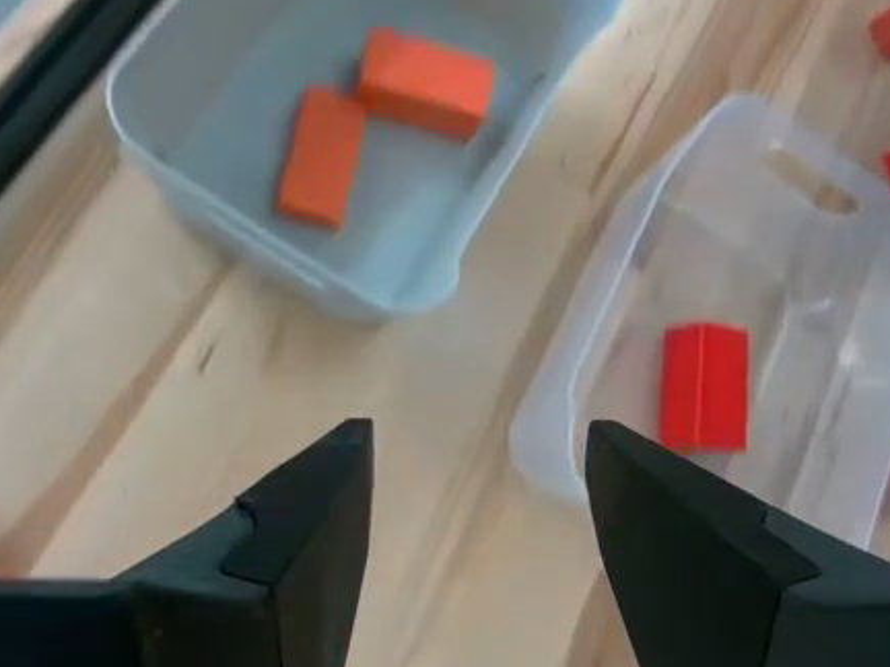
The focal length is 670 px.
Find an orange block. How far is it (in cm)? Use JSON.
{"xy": [423, 83], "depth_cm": 30.9}
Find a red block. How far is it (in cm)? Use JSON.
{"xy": [703, 375], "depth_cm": 32.3}
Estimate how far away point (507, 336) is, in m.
0.34
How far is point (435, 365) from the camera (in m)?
0.32
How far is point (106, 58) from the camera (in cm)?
29.9
